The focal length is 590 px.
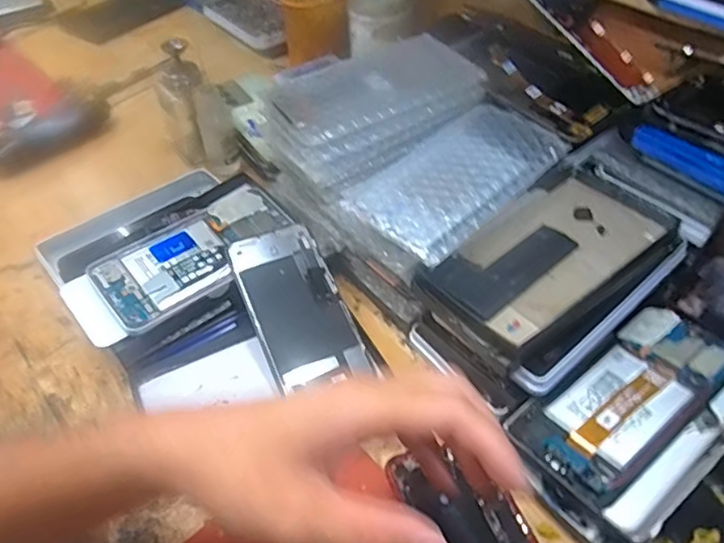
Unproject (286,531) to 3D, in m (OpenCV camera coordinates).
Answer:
(-0.030, 0.103, 0.236)

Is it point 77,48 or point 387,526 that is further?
point 77,48

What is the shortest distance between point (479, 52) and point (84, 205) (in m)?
0.416

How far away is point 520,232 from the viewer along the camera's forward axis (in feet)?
1.442

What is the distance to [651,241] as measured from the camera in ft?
1.321

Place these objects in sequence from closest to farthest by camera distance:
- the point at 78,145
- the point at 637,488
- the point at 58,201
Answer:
1. the point at 637,488
2. the point at 58,201
3. the point at 78,145

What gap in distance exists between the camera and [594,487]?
344 mm

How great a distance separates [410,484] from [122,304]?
24.5 centimetres

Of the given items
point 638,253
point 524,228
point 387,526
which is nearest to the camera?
point 387,526

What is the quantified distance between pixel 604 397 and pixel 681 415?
0.150 ft

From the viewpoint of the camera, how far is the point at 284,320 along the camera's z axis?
445mm

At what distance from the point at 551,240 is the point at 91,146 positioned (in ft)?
1.706

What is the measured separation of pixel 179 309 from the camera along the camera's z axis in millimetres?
441

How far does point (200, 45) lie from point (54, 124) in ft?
0.805

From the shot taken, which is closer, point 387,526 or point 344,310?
point 387,526

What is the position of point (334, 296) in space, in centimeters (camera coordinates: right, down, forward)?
(-2.2, 1.9, 46.0)

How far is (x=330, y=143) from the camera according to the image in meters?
0.445

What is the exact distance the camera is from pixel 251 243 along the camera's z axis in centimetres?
47.2

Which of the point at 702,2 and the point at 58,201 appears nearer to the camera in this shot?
the point at 702,2

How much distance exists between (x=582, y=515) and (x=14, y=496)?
12.35 inches

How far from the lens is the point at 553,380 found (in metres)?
0.383

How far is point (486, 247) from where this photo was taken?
0.432 meters

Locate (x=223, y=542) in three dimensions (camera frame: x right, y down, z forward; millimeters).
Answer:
(-84, 165, 359)
